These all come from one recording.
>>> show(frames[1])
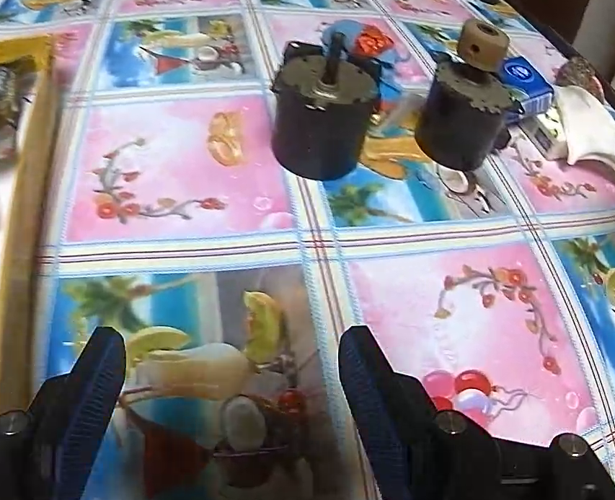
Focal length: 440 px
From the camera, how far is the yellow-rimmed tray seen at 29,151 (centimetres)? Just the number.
19.8

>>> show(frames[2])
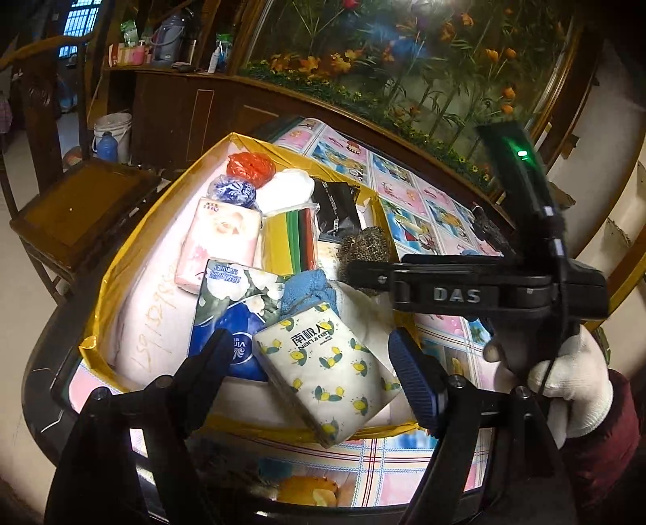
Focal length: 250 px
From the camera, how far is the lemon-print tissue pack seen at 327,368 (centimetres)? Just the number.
11.8

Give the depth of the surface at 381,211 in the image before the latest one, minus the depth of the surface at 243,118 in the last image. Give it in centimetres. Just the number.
-96.0

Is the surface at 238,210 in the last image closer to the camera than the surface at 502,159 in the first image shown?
Yes.

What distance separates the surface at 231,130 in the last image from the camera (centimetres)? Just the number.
126.8

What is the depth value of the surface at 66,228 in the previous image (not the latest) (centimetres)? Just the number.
21.7

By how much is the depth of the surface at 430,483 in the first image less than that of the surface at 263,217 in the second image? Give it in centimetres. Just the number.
18.0

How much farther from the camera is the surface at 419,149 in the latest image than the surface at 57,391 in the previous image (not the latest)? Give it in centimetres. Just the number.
114.3

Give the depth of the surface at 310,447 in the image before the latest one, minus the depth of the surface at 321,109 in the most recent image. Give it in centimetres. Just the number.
-96.1

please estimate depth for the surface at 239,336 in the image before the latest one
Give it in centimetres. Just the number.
19.9

